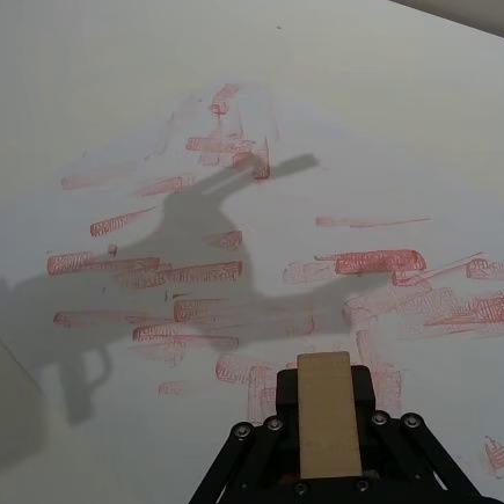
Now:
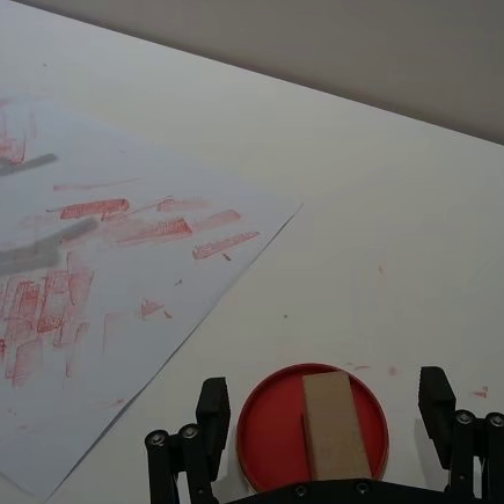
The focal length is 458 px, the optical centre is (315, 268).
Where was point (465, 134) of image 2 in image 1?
out of view
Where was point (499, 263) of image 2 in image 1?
out of view
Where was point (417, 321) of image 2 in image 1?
out of view
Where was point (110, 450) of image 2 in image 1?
out of view
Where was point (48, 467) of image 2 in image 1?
out of view
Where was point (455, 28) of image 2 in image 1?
out of view
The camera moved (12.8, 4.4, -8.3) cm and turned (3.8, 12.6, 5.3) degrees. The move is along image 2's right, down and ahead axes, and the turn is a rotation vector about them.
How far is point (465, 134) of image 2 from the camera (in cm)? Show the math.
In image 1: out of view, so can't triangulate
Depth ≈ 34.6 cm
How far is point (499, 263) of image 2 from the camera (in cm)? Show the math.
In image 1: out of view, so can't triangulate
Depth ≈ 27.0 cm
